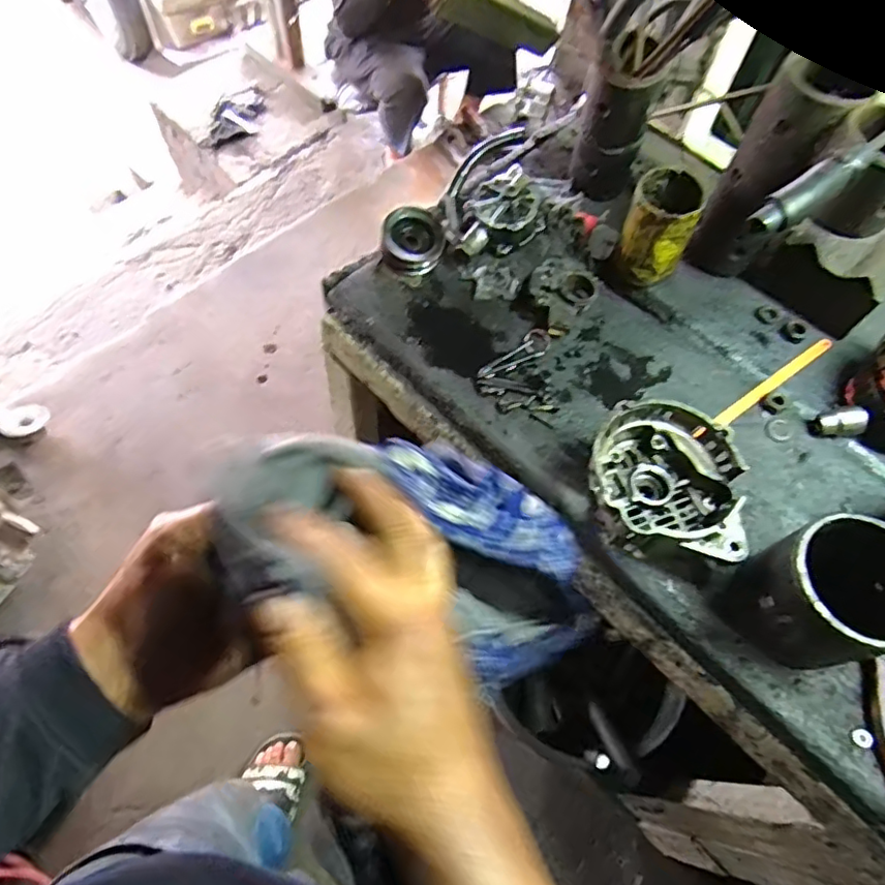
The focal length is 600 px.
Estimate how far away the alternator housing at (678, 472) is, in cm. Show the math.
Opposite edges: (668, 401), (669, 551)
Physical span ≈ 14.8 cm
Span in pixels = √((669 - 668)² + (551 - 401)²) = 150 px
Distance = focal length · physical span / span in pixels = 600 · 14.8 / 150 = 59.2 cm
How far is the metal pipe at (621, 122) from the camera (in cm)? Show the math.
Opposite edges: (619, 46), (571, 183)
Physical span ≈ 17.5 cm
Span in pixels = √((619 - 571)² + (183 - 46)²) = 145 px
Distance = focal length · physical span / span in pixels = 600 · 17.5 / 145 = 72.4 cm
